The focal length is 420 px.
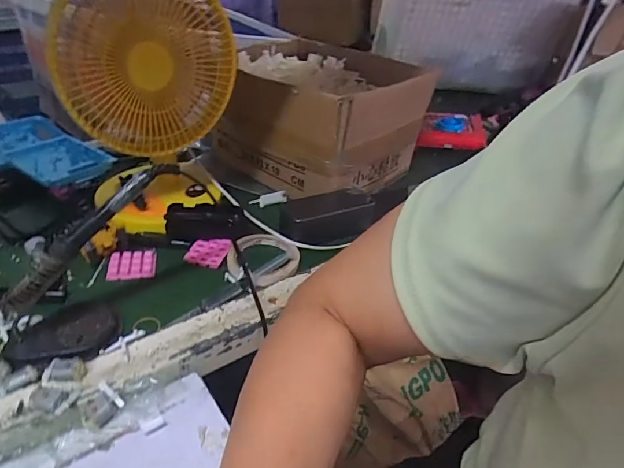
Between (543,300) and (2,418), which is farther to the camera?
(2,418)

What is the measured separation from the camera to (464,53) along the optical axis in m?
1.198

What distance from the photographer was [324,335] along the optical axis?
0.268 meters

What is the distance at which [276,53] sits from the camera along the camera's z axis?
0.815m

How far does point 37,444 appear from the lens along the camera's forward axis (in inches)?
13.02

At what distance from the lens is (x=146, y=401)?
0.369m

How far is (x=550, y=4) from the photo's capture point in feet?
3.693

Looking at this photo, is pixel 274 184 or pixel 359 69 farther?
pixel 359 69

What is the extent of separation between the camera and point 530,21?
1.134 m

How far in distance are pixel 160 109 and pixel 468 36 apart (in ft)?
3.035

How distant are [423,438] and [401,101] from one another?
71.1 centimetres

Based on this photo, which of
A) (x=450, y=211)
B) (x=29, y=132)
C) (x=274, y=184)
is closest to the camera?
(x=450, y=211)

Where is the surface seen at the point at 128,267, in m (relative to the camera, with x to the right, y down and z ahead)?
(-0.235, 0.042, 0.513)

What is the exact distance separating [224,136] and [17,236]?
372 mm

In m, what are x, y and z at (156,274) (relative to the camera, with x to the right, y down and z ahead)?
(-0.200, 0.052, 0.517)

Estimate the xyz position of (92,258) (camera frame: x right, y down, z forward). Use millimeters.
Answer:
(-284, 31, 512)

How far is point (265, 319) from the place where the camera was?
18.07 inches

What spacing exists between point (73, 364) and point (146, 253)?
0.195 metres

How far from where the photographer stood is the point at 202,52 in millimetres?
528

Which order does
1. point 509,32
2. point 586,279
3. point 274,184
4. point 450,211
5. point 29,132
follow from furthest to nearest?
1. point 509,32
2. point 29,132
3. point 274,184
4. point 450,211
5. point 586,279

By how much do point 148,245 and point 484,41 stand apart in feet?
3.366

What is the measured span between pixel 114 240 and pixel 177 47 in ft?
0.834

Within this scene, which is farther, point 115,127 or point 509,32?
point 509,32
